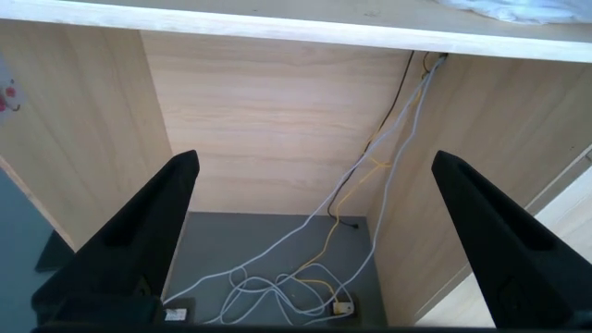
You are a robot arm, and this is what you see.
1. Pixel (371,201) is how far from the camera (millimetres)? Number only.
1210
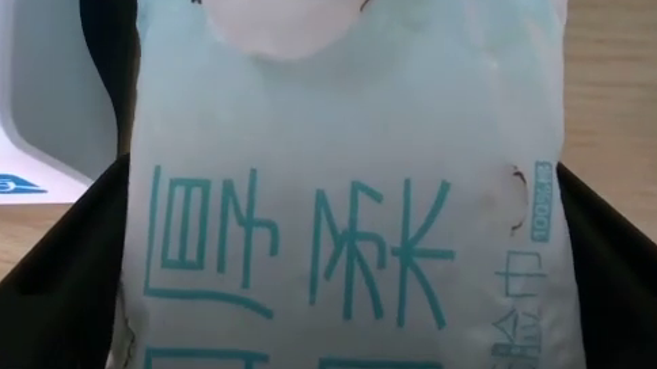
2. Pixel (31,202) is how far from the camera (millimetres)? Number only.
145
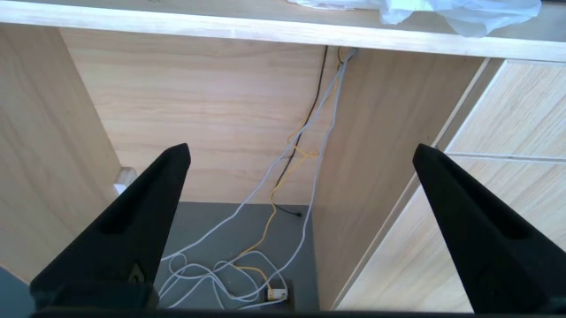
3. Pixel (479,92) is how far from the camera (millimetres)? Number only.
310
